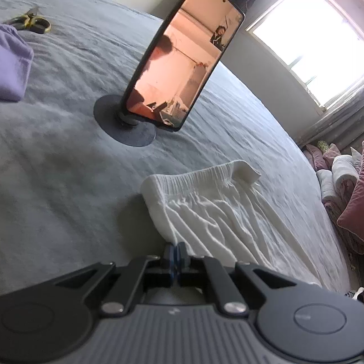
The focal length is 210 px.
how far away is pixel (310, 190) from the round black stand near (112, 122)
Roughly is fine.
90 cm.
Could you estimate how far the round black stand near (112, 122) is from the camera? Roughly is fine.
21 cm.
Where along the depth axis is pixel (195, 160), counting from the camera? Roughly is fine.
27 cm.
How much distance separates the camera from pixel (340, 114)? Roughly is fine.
174 cm.
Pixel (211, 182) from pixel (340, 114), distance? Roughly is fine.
243 cm.
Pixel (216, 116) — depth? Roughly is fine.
44 cm.
